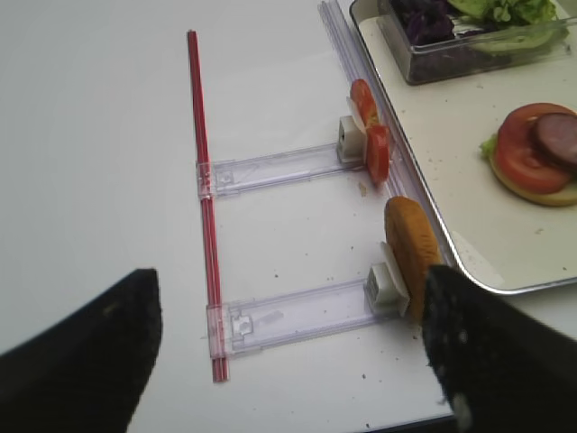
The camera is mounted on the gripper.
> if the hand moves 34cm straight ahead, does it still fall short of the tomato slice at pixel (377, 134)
no
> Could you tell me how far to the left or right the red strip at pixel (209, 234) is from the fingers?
It's 6.7cm to the left.
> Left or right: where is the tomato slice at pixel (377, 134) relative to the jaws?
Right, as far as I can tell.
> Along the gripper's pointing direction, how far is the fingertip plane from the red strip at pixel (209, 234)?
The red strip at pixel (209, 234): 23.7cm.
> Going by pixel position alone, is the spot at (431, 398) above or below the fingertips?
The spot at (431, 398) appears below the fingertips in the image.
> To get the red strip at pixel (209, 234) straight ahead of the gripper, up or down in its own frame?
You'd move down.
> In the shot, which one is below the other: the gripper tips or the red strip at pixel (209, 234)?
In the shot, the gripper tips are below the red strip at pixel (209, 234).
